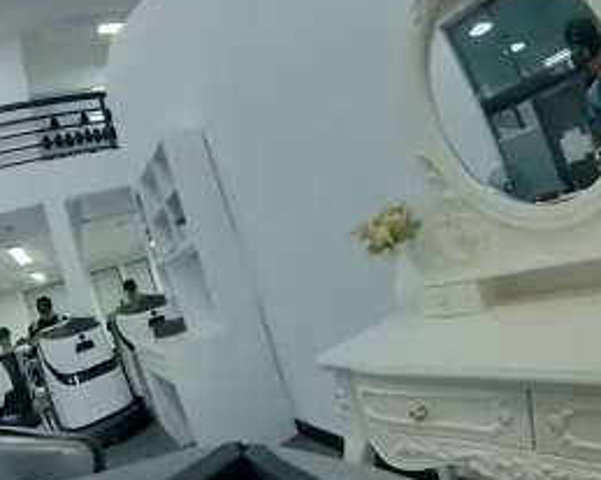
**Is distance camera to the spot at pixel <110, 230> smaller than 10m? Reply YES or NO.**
YES

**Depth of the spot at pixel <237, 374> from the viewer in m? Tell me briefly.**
The depth is 1.76m.

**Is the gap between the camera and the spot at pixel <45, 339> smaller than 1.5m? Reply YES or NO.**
NO

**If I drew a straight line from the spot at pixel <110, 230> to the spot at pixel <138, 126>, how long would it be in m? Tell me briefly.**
Estimated: 2.11m.

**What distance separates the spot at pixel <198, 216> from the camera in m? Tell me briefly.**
It's roughly 1.85m from the lens.

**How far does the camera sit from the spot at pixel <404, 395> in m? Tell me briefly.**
The camera is 0.63m from the spot at pixel <404, 395>.

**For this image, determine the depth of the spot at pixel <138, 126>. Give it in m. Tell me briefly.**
Roughly 2.79m from the viewpoint.

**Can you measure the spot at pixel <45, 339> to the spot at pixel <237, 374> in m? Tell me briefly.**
It's about 1.71m.

